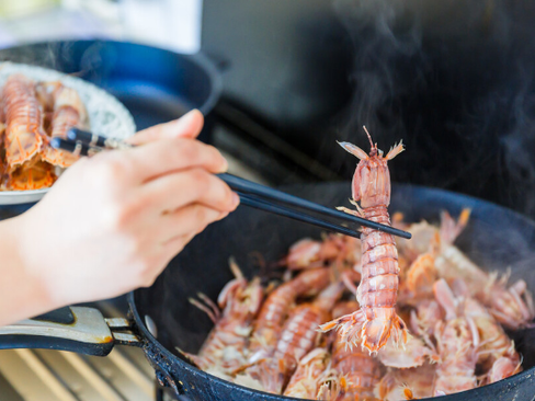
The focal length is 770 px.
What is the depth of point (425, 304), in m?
0.616
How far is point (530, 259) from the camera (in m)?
0.602
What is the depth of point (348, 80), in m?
0.750
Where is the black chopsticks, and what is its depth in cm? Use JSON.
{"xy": [241, 187], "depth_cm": 41.5}
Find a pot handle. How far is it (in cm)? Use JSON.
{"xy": [59, 333], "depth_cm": 48.0}
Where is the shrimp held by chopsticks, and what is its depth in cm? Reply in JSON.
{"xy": [374, 258], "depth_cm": 53.1}
